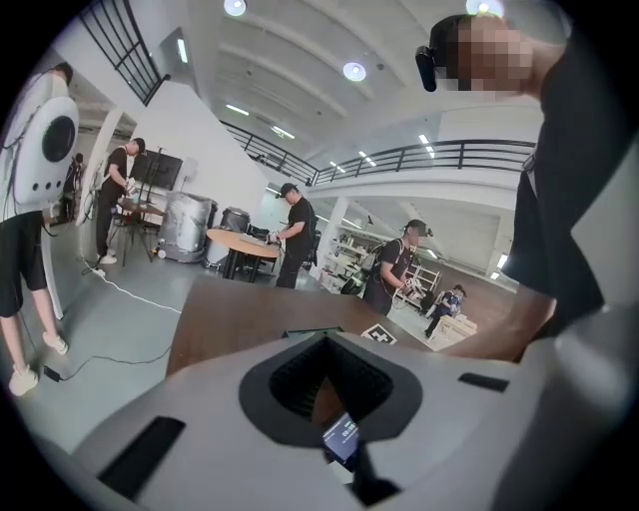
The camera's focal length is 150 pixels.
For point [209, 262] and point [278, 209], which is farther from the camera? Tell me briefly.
Point [278, 209], I'd say.
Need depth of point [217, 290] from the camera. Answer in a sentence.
It's roughly 0.6 m from the lens.
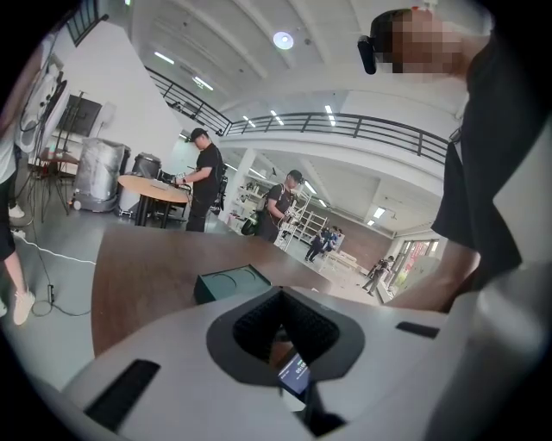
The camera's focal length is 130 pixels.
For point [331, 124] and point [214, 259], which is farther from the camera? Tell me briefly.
Point [331, 124], I'd say.
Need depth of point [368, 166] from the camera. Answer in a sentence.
It's roughly 1.8 m from the lens.
